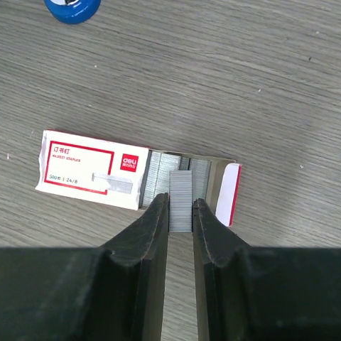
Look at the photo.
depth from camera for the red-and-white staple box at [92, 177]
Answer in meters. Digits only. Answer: 0.172
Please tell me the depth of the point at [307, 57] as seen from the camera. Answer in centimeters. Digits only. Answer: 16.4
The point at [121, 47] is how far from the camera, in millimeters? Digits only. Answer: 181
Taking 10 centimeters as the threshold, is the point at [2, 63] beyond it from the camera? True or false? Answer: true
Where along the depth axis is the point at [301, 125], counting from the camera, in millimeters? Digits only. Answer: 165
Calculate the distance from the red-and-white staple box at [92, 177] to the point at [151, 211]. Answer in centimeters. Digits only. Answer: 6.7
